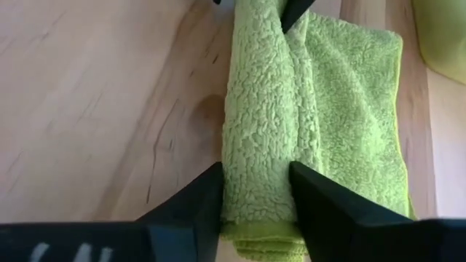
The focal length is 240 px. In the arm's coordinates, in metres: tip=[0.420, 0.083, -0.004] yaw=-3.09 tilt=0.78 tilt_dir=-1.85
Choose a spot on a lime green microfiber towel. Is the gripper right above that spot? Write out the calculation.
Lime green microfiber towel: pixel (311, 115)
Going straight down, the gripper lands at: (257, 172)
Gap right in the image ≈ 0.028 m
Gap up in the image ≈ 0.031 m
Image right, in the arm's axes = (cos(yaw), sin(yaw)) = (cos(-3.09), sin(-3.09)) = (-0.999, -0.052)
Image up, in the arm's axes = (-sin(yaw), cos(yaw)) = (0.052, -0.999)
Move = gap right × image right + gap up × image up = 0.028 × (-0.999, -0.052) + 0.031 × (0.052, -0.999) = (-0.026, -0.032) m
Goal = tip + move = (0.420, 0.083) + (-0.026, -0.032) = (0.394, 0.051) m
Distance to move = √((-0.026)² + (-0.032)²) = 0.041 m
Lined up (within 0.02 m)? 0.041 ≥ 0.02, so no
